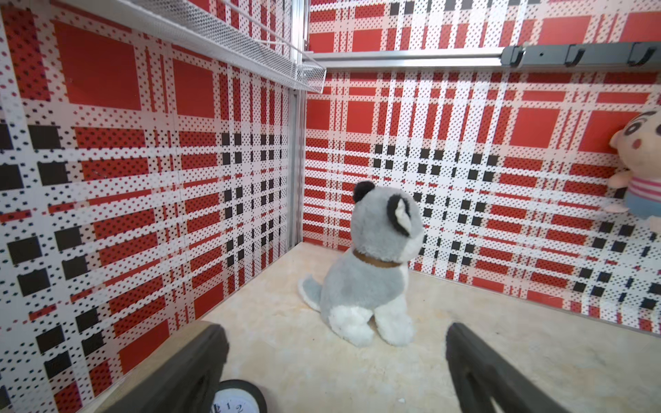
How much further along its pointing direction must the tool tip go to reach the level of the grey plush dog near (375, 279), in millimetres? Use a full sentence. To be level with the grey plush dog near (375, 279), the gripper must still advance 193 mm.
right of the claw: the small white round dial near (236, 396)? no
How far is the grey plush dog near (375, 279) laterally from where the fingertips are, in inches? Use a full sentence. The arm's lateral step to align the jaws with the grey plush dog near (375, 279) is 2.4 in right.
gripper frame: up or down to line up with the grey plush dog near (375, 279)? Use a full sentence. In the gripper's frame, pointing straight at the grey plush dog near (375, 279) requires the gripper to move down.
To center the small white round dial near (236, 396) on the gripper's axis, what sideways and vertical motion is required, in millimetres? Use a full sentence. To center the small white round dial near (236, 396) on the tool axis, the gripper moves 101 mm left and 186 mm down.
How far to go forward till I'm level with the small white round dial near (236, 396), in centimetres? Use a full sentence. Ignoring sideways offset, the small white round dial near (236, 396) is ahead of the fingertips along the gripper's axis by 6.7 cm.
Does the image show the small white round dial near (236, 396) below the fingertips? Yes.
